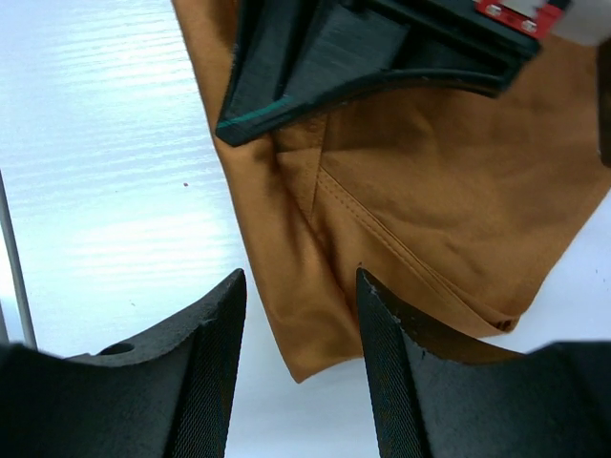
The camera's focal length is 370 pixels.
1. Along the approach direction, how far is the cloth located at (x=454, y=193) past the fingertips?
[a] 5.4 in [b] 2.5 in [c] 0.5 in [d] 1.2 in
[b]
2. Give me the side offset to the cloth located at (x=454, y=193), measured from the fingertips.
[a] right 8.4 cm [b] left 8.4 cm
[a]
